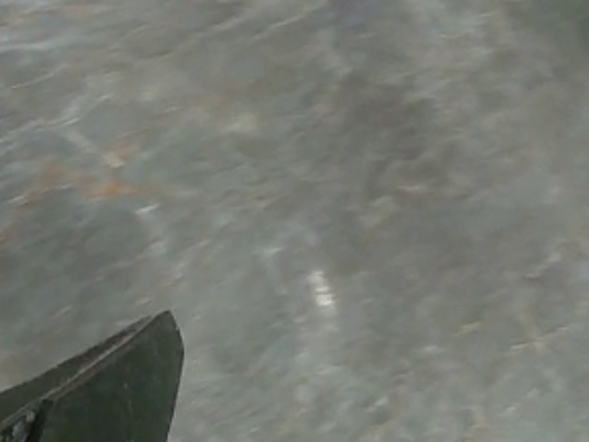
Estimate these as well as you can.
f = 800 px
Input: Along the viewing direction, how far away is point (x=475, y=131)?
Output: ~489 millimetres
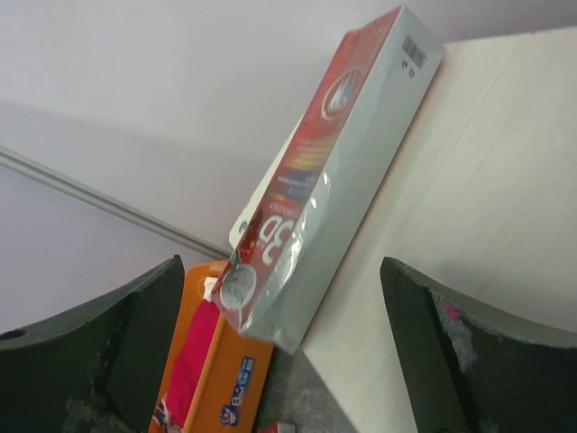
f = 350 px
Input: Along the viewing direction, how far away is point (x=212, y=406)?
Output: ~611 millimetres
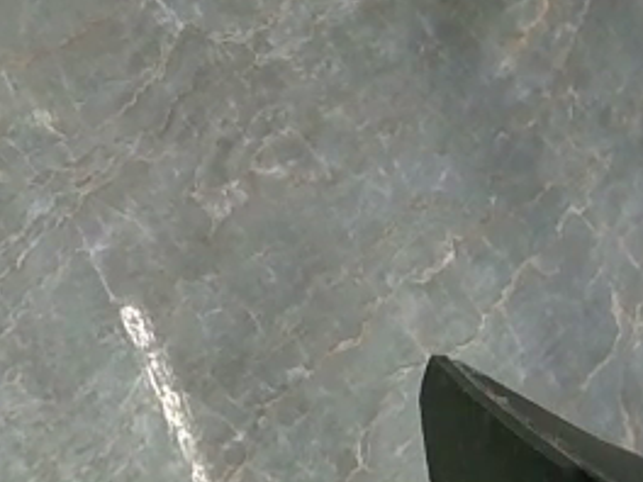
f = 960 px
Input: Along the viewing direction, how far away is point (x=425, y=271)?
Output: ~487 millimetres
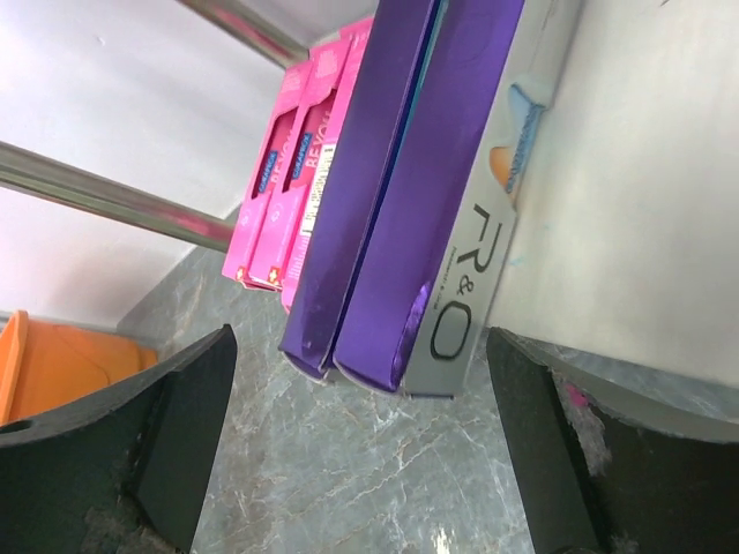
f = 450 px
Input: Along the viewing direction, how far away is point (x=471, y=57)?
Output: ~171 millimetres
